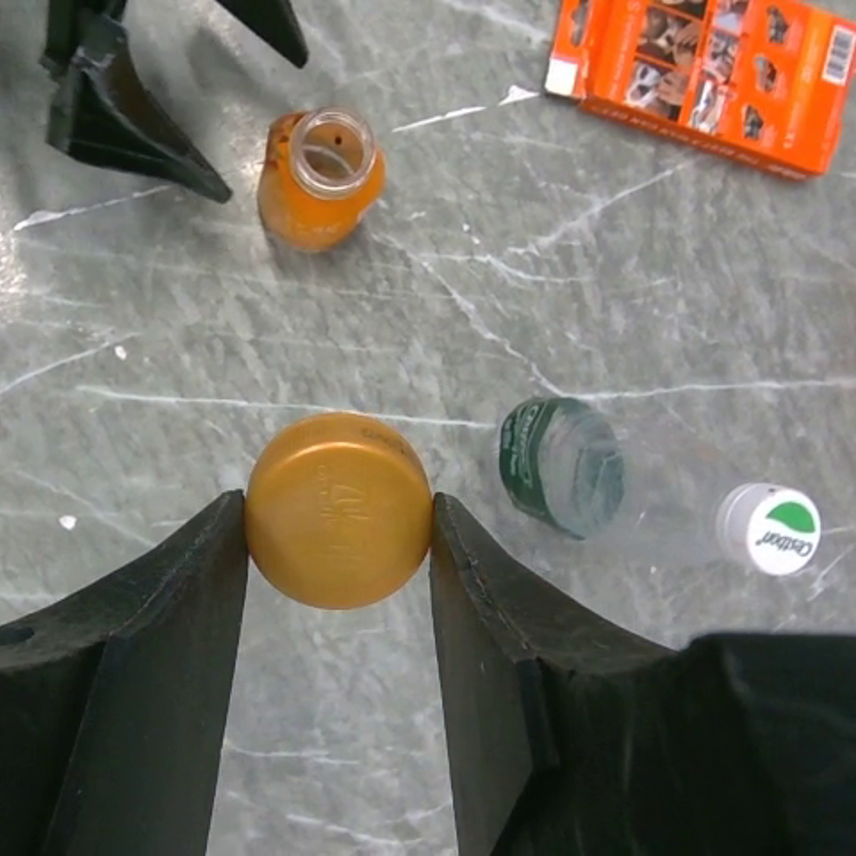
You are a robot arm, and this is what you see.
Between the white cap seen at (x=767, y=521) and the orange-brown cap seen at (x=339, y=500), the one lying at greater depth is the white cap.
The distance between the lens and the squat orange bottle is 13 inches.
